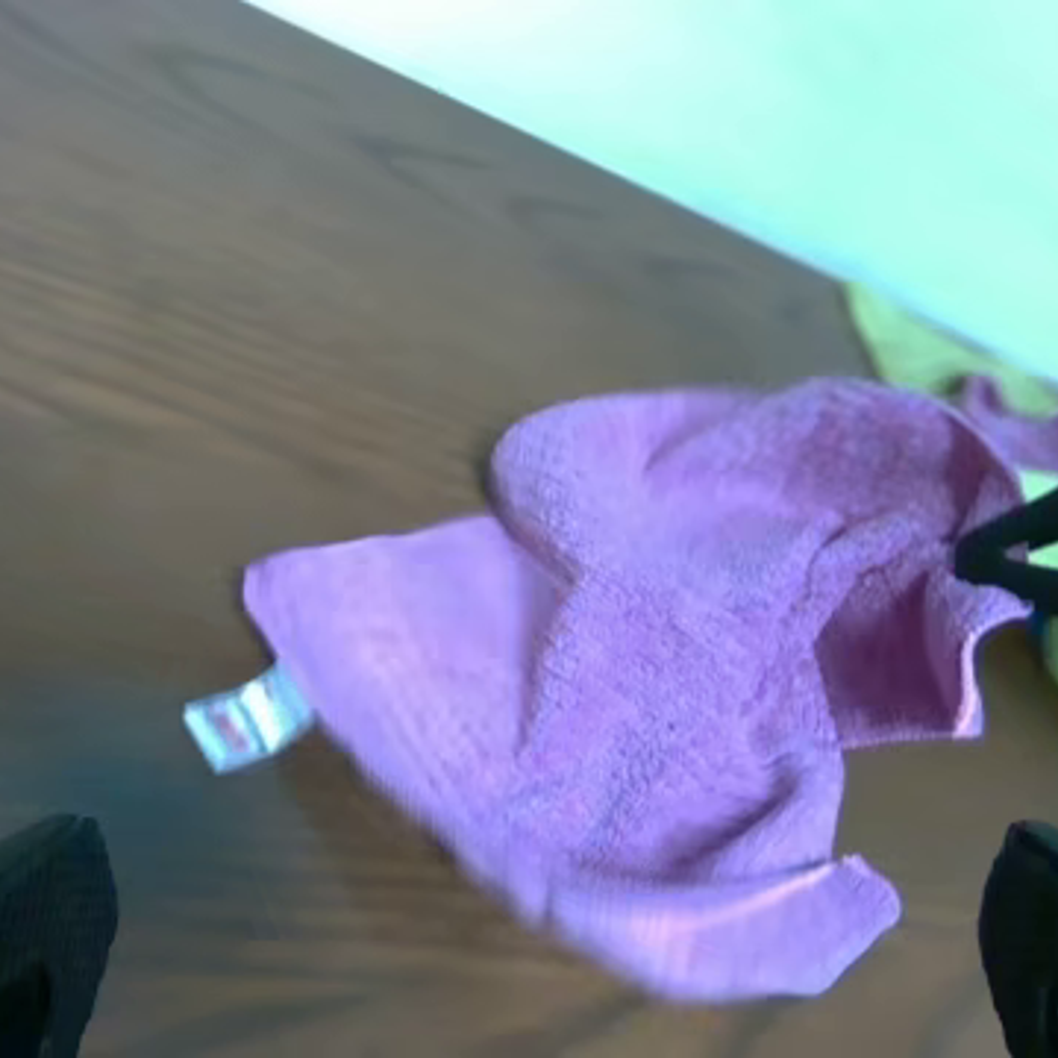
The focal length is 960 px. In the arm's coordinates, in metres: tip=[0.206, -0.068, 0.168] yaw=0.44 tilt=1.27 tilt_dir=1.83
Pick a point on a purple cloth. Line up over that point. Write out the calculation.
Purple cloth: at (595, 662)
Where the gripper would land: below the picture
Offset right in the picture ≈ 0.119 m
Offset up in the picture ≈ 0.167 m
Picture right, in the arm's axes = (cos(yaw), sin(yaw)) = (cos(0.44), sin(0.44)) = (0.905, 0.426)
Picture up, in the arm's axes = (-sin(yaw), cos(yaw)) = (-0.426, 0.905)
Move = offset right × picture right + offset up × picture up = 0.119 × (0.905, 0.426) + 0.167 × (-0.426, 0.905) = (0.037, 0.202) m
Target = tip + move = (0.206, -0.068) + (0.037, 0.202) = (0.243, 0.134) m
Distance to move = √(0.037² + 0.202²) = 0.205 m
Lined up before moving (within 0.02 m)? 0.205 ≥ 0.02, so no
